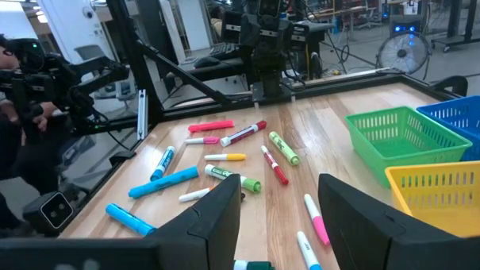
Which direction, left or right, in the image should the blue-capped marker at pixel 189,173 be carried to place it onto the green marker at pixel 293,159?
right

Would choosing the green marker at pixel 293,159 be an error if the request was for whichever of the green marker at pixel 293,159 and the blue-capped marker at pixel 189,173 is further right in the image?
no

